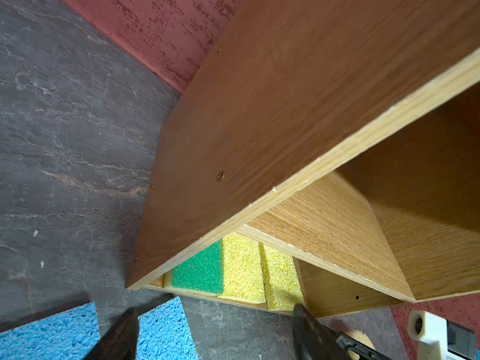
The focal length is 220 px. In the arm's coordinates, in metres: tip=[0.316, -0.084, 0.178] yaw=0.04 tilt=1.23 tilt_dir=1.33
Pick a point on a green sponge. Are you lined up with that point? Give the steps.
Green sponge: pixel (197, 277)
Where the gripper would land, going straight down: (98, 353)
Error right in the picture ~ 0.076 m
Error up in the picture ~ 0.067 m
Picture right, in the arm's axes = (cos(yaw), sin(yaw)) = (cos(0.04), sin(0.04)) = (0.999, 0.040)
Picture up, in the arm's axes = (-sin(yaw), cos(yaw)) = (-0.040, 0.999)
Move = error right * picture right + error up * picture up = 0.076 * (0.999, 0.040) + 0.067 * (-0.040, 0.999) = (0.073, 0.070) m
New position = tip + move = (0.316, -0.084) + (0.073, 0.070) = (0.389, -0.014) m
Length of the move = sqrt(0.073**2 + 0.070**2) = 0.101 m
Lined up (within 0.02 m)? 0.101 >= 0.02, so no
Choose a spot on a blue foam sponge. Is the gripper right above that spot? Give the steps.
Blue foam sponge: pixel (28, 356)
Where the gripper would land, going straight down: (98, 353)
Error right in the picture ~ -0.051 m
Error up in the picture ~ -0.005 m
Picture right, in the arm's axes = (cos(yaw), sin(yaw)) = (cos(0.04), sin(0.04)) = (0.999, 0.040)
Picture up, in the arm's axes = (-sin(yaw), cos(yaw)) = (-0.040, 0.999)
Move = error right * picture right + error up * picture up = -0.051 * (0.999, 0.040) + (-0.005) * (-0.040, 0.999) = (-0.051, -0.007) m
New position = tip + move = (0.316, -0.084) + (-0.051, -0.007) = (0.265, -0.091) m
Length of the move = sqrt((-0.051)**2 + (-0.007)**2) = 0.051 m
Lined up (within 0.02 m)? 0.051 >= 0.02, so no
